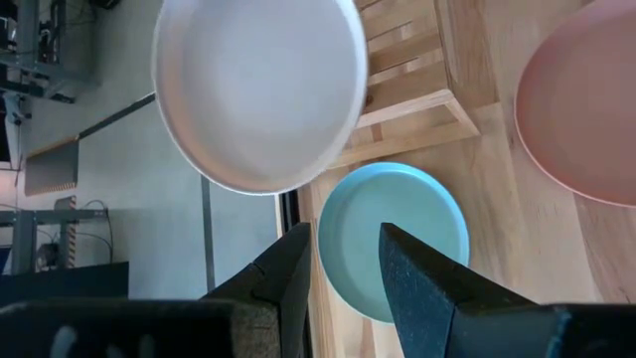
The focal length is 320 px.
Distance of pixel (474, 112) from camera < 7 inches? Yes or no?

No.

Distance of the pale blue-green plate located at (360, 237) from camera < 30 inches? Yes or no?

Yes.

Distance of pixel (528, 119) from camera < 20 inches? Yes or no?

Yes.

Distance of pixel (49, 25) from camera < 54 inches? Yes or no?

No.

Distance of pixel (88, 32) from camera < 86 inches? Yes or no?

No.

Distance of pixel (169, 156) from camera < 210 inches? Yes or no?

Yes.

